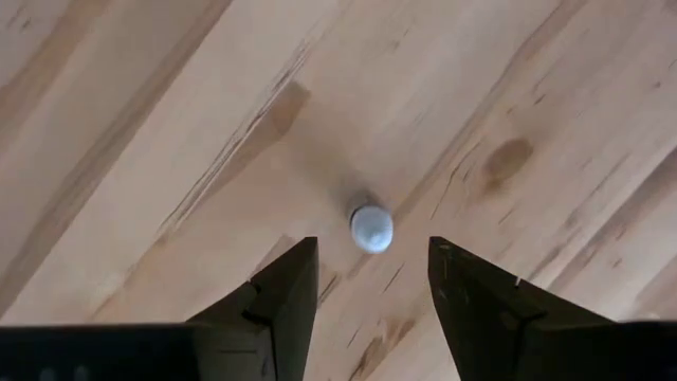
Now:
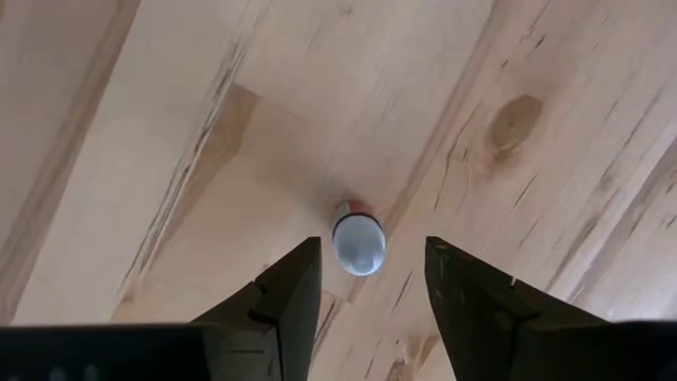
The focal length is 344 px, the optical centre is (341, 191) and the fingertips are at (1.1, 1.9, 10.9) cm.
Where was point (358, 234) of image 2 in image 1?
[374, 220]
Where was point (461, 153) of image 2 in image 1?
[463, 174]
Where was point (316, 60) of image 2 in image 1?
[364, 76]
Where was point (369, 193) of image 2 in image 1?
[383, 191]
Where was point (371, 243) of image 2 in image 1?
[384, 228]
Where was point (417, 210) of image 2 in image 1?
[418, 215]
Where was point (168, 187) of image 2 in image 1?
[218, 155]
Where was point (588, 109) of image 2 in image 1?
[567, 160]
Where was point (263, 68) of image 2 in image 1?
[320, 73]
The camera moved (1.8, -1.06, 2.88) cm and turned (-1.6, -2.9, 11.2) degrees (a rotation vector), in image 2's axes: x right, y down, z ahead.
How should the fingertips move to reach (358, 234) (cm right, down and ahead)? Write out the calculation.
Same point in image 1: (374, 220)
Lens distortion: small
With the camera's turn undone = (374, 220) rotated by (1.6, 2.9, -11.2) degrees = (396, 202)
Shift in x = 396 − 358 = 38 px
Pixels from centre = 396 − 341 = 55 px
Depth = (focal length × move right − pixels from centre × move ahead) / shift = (344 × 1.8 − 55 × 2.88) / 38 = (619.2 − 158.4) / 38 = 460.8 / 38 = 12.1 cm
Right of the camera = (x − centre x) × depth / focal length = (358 − 341) × 12.1 / 344 = 0.6 cm
Down from the camera = (y − centre y) × depth / focal length = (234 − 191) × 12.1 / 344 = 1.5 cm
From the fingertips = (right, down, depth) − fingertips = (0.6, 1.5, 12.1) − (1.1, 1.9, 10.9) = (-0.5, -0.4, 1.2) cm
Between the fingers? maybe
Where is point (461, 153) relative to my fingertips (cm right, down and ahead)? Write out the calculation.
Same point in image 1: (463, 174)
Lens distortion: small
With the camera's turn undone = (463, 174) rotated by (1.6, 2.9, -11.2) degrees = (476, 138)
Shift in x = 476 − 461 = 15 px
Pixels from centre = 476 − 341 = 135 px
Depth = (focal length × move right − pixels from centre × move ahead) / shift = (344 × 1.8 − 135 × 2.88) / 15 = (619.2 − 388.8) / 15 = 230.4 / 15 = 15.4 cm
Right of the camera = (x − centre x) × depth / focal length = (461 − 341) × 15.4 / 344 = 5.4 cm
Down from the camera = (y − centre y) × depth / focal length = (153 − 191) × 15.4 / 344 = -1.7 cm
From the fingertips = (right, down, depth) − fingertips = (5.4, -1.7, 15.4) − (1.1, 1.9, 10.9) = (4.3, -3.6, 4.5) cm
Between the fingers? no
